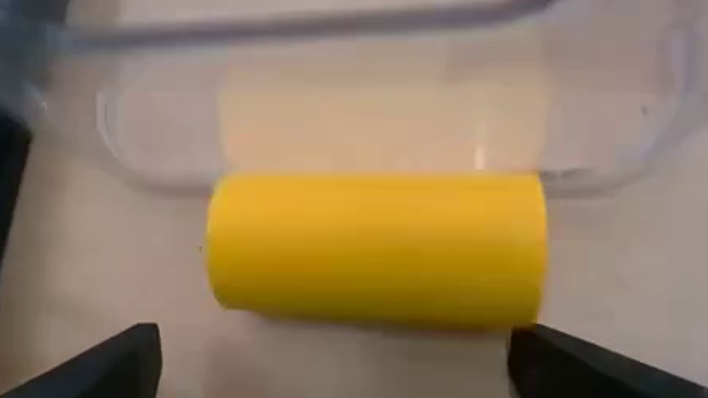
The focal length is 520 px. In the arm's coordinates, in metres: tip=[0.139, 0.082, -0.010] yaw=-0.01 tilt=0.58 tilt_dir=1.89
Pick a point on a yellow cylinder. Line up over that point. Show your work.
Yellow cylinder: at (376, 252)
Where the gripper would land: (335, 350)
Gap right in the image ≈ 0.011 m
Gap up in the image ≈ 0.016 m
Image right, in the arm's axes = (cos(yaw), sin(yaw)) = (cos(-0.01), sin(-0.01)) = (1.000, -0.010)
Image up, in the arm's axes = (-sin(yaw), cos(yaw)) = (0.010, 1.000)
Move = gap right × image right + gap up × image up = 0.011 × (1.000, -0.010) + 0.016 × (0.010, 1.000) = (0.011, 0.016) m
New position = tip + move = (0.139, 0.082) + (0.011, 0.016) = (0.150, 0.098) m
Length of the move = √(0.011² + 0.016²) = 0.019 m
Lined up before the move (within 0.02 m)? 0.019 < 0.02, so yes
